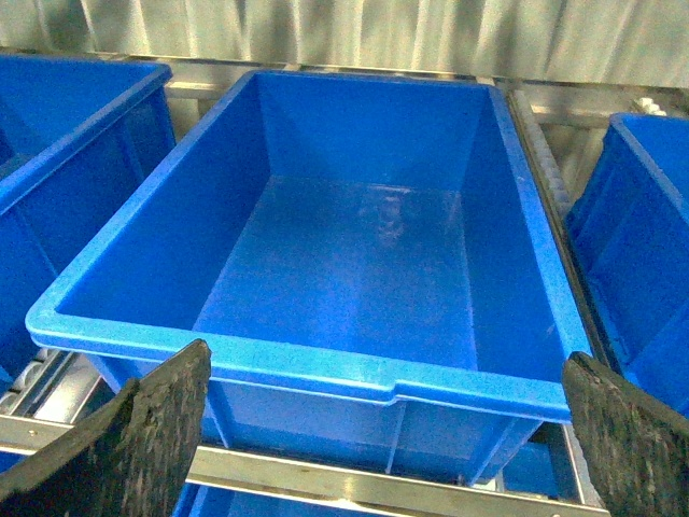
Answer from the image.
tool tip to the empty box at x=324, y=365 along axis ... 0.102 m
